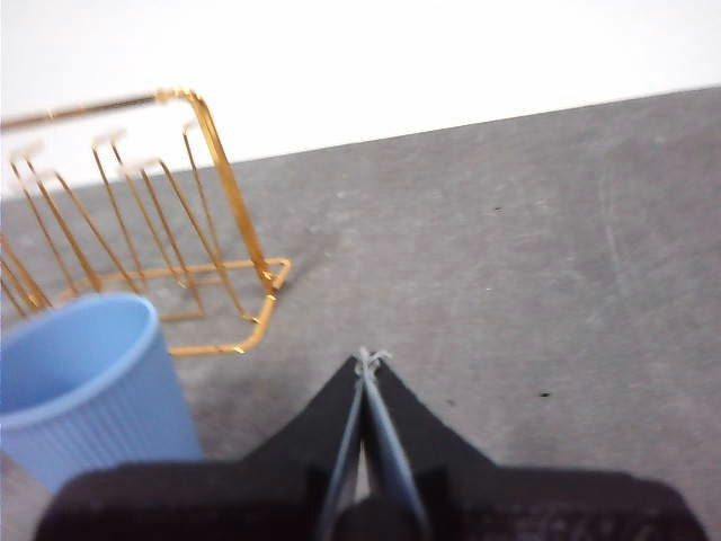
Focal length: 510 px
(1) Should the end effector go left or right so it's aligned with the blue cup?
Solution: Looks like left.
(2) What advance is still needed to bring the fingertips level with the blue cup?
Solution: Around 6.2 centimeters forward.
